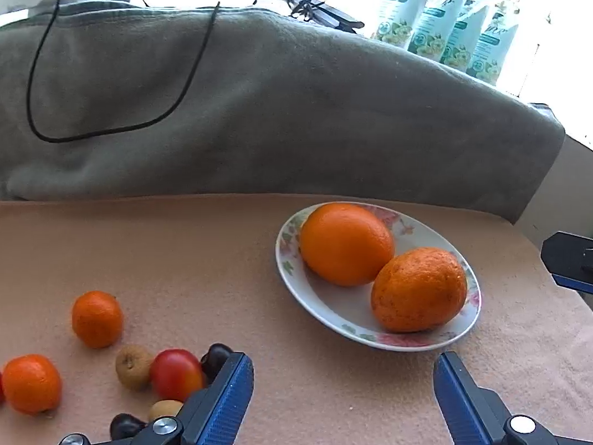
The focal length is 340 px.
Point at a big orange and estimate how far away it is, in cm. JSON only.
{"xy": [345, 244], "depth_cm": 24.8}
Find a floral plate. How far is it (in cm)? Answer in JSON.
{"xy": [345, 309], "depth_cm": 25.6}
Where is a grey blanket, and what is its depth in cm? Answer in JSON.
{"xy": [290, 106], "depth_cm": 27.5}
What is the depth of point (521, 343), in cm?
28.8
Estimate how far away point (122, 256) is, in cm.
23.9
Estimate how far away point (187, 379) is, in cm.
16.4
